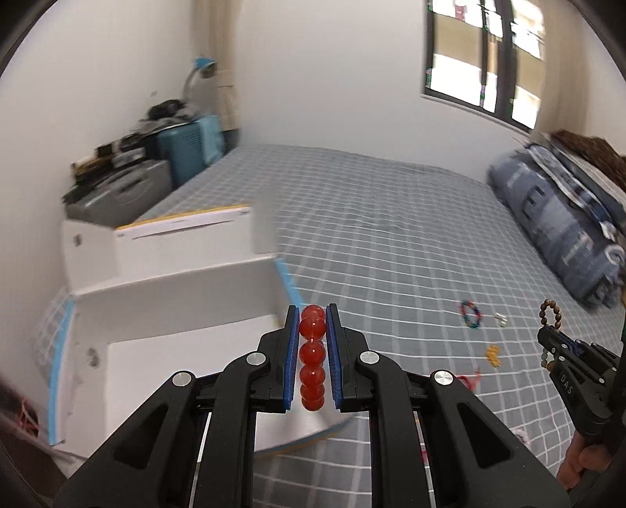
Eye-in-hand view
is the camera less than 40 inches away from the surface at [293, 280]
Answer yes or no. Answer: Yes
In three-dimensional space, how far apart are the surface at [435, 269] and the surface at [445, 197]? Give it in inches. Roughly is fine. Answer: 21 inches
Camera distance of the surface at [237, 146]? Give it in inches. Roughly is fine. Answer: 49 inches
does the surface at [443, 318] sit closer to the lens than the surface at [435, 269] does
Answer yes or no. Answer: Yes
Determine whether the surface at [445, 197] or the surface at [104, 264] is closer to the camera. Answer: The surface at [104, 264]
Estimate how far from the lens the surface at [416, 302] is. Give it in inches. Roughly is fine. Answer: 17 inches
